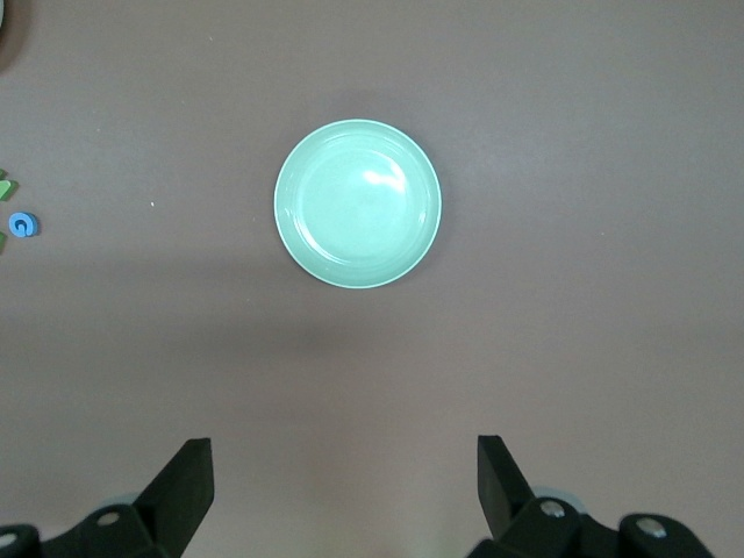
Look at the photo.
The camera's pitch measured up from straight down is 10°.
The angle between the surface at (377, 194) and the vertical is 89°.
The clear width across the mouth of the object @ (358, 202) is 182 millimeters.
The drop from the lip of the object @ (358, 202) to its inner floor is 19 millimeters.
